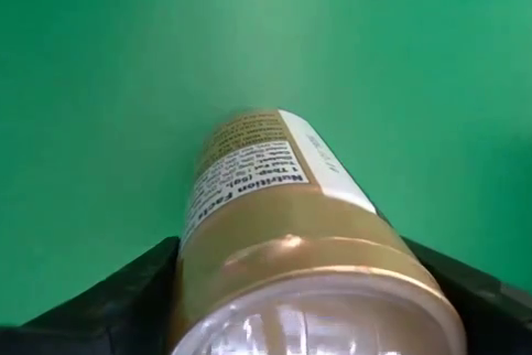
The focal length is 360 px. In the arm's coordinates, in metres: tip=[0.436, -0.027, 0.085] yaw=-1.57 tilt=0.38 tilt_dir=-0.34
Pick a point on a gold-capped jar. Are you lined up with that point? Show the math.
Gold-capped jar: at (292, 253)
Spot straight below the gripper: (279, 260)
Error right in the image ≈ -0.008 m, after correcting for the viewing angle (in raw pixels, the point is right of the landing spot)
Error up in the image ≈ 0.009 m
Image right, in the arm's axes = (cos(yaw), sin(yaw)) = (cos(-1.57), sin(-1.57)) = (0.001, -1.000)
Image up, in the arm's axes = (-sin(yaw), cos(yaw)) = (1.000, 0.001)
Move = error right × image right + error up × image up = -0.008 × (0.001, -1.000) + 0.009 × (1.000, 0.001) = (0.009, 0.008) m
Goal = tip + move = (0.436, -0.027) + (0.009, 0.008) = (0.445, -0.019) m
Distance to move = √(0.009² + 0.008²) = 0.012 m
Lined up (within 0.02 m)? 0.012 < 0.02, so yes
